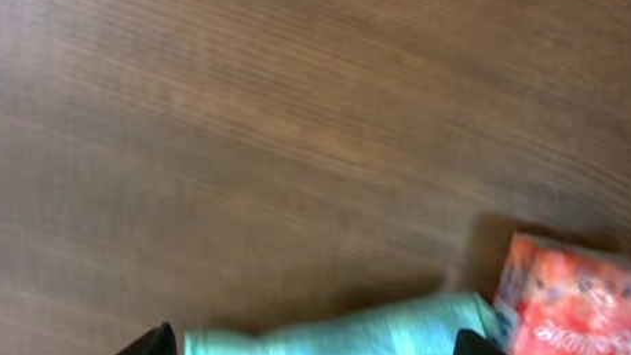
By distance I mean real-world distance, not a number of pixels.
The estimated distance from the point at (285, 81) to the point at (553, 329) is 13 cm.
The estimated distance from the point at (402, 329) to the point at (419, 105) is 9 cm.
The estimated distance from the point at (442, 317) to the point at (171, 141) is 12 cm.
